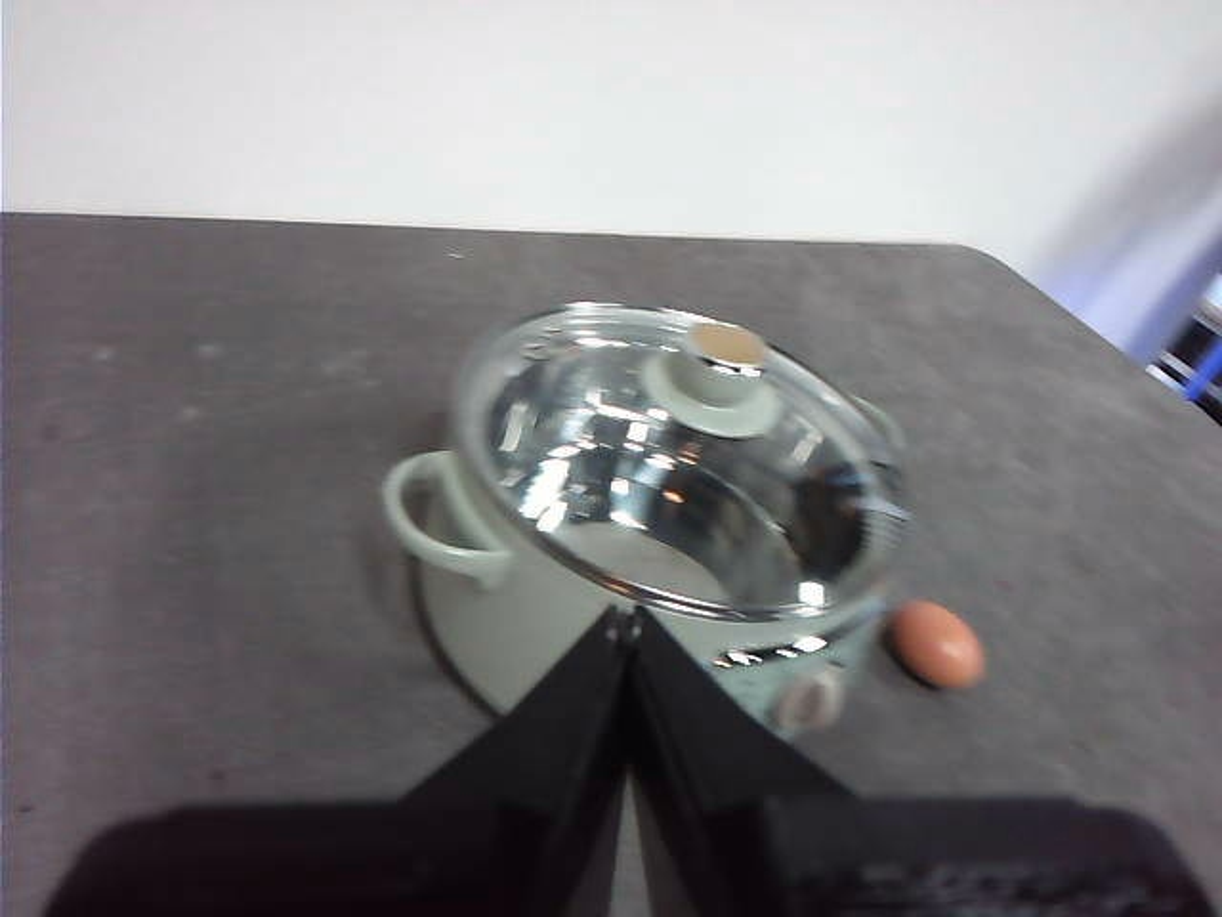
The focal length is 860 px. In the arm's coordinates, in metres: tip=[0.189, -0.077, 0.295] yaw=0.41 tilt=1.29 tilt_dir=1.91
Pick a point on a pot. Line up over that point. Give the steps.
Pot: pixel (554, 621)
Going straight down, the gripper lands: below the picture
Offset right in the picture ≈ 0.012 m
Offset up in the picture ≈ 0.160 m
Picture right, in the arm's axes = (cos(yaw), sin(yaw)) = (cos(0.41), sin(0.41)) = (0.917, 0.399)
Picture up, in the arm's axes = (-sin(yaw), cos(yaw)) = (-0.399, 0.917)
Move = offset right × picture right + offset up × picture up = 0.012 × (0.917, 0.399) + 0.160 × (-0.399, 0.917) = (-0.053, 0.152) m
Goal = tip + move = (0.189, -0.077) + (-0.053, 0.152) = (0.136, 0.075) m
Length of the move = √((-0.053)² + 0.152²) = 0.161 m
Lined up already (within 0.02 m)? 0.161 ≥ 0.02, so no
